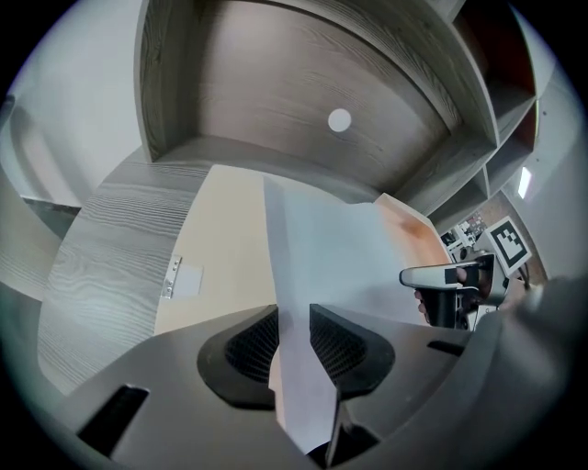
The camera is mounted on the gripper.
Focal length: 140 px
Relative to the camera, the paper at pixel (330, 247) sits at a depth of 6.6 inches.
The camera sees the folder at pixel (220, 240) at a depth of 5.2 inches.
Relative to the camera, the spot at pixel (317, 234) is deeper than the spot at pixel (227, 295) by 2.4 inches.
